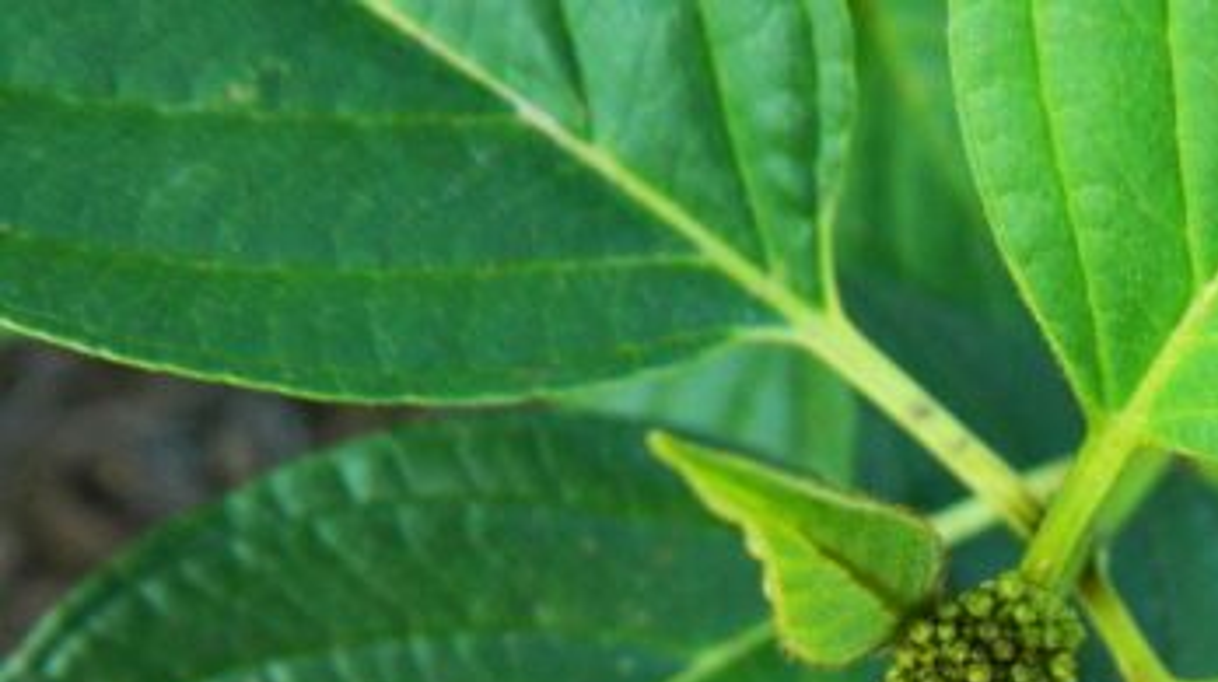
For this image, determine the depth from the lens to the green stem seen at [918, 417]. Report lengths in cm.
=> The depth is 18.8 cm.
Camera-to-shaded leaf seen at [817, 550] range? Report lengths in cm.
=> Somewhere near 16.5 cm.
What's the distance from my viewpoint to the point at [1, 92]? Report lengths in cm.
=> Estimated at 18.2 cm.
